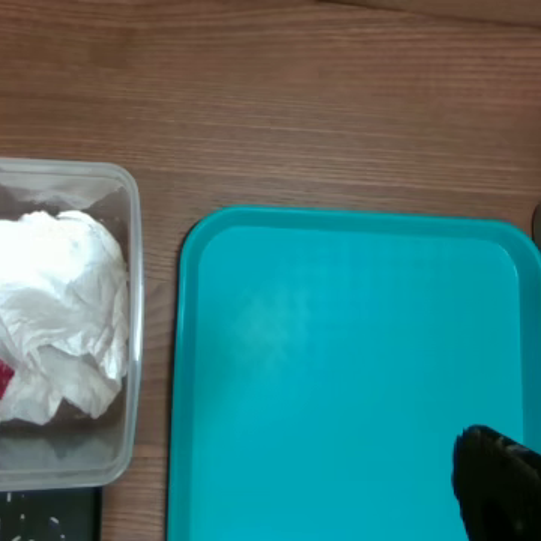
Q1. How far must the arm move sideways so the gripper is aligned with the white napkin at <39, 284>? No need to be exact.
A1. 130 mm to the left.

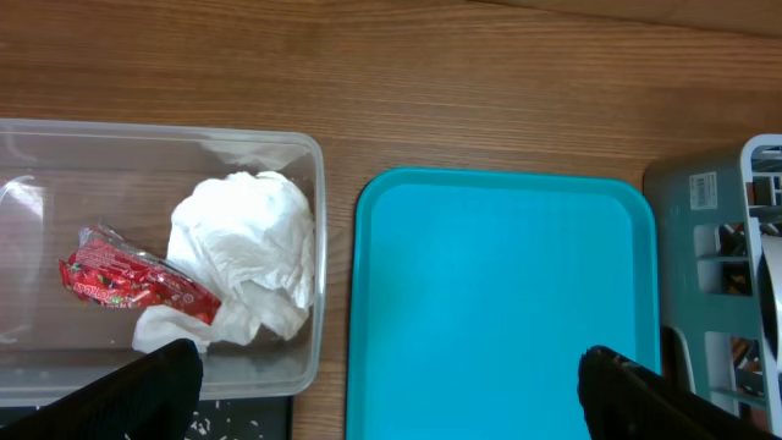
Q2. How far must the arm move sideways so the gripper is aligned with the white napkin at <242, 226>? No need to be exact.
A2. 131 mm to the left.

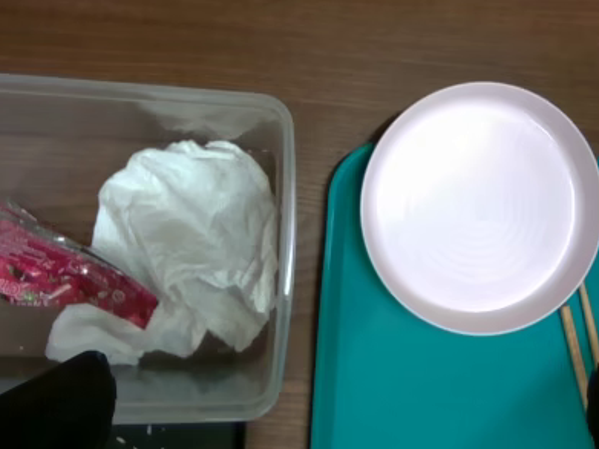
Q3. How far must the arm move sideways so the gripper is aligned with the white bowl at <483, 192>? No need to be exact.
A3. 101 mm to the right.

